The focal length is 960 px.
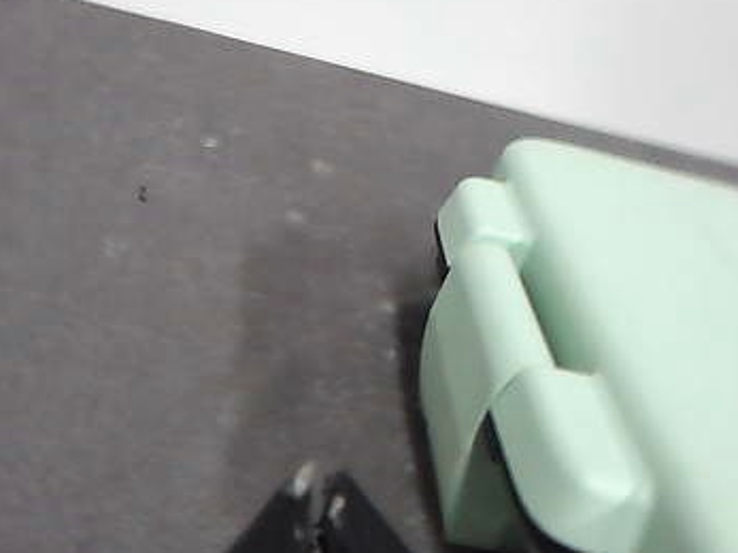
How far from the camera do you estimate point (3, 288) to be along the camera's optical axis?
14.02 inches

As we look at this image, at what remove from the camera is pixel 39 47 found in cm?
56.8

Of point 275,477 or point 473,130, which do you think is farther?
point 473,130

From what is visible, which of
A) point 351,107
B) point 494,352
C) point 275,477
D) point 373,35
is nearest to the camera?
point 494,352

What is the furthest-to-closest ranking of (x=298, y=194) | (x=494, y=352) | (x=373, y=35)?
(x=373, y=35) > (x=298, y=194) > (x=494, y=352)

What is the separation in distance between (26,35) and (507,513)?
436 millimetres

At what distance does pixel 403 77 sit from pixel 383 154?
0.17 meters

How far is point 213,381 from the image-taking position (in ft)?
1.14

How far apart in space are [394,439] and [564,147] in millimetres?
145

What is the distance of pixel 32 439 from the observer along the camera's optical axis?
0.30 m

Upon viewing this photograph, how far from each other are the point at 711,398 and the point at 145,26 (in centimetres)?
50.7

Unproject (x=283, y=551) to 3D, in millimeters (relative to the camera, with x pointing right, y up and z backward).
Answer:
(-9, -28, -97)

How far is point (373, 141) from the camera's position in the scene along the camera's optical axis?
597 mm

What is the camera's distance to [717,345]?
292 millimetres

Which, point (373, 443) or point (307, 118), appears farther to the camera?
point (307, 118)

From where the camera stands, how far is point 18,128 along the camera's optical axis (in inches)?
18.59

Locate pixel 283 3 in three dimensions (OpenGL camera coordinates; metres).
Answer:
(-0.061, 0.197, -0.694)

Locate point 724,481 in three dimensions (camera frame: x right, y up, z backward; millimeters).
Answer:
(83, -48, -233)

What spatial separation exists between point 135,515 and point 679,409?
0.511 feet

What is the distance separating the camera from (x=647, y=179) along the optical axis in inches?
15.84

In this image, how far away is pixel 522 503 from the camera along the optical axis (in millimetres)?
246

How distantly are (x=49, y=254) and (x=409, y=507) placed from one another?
0.18 m

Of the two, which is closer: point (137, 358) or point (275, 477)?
point (275, 477)
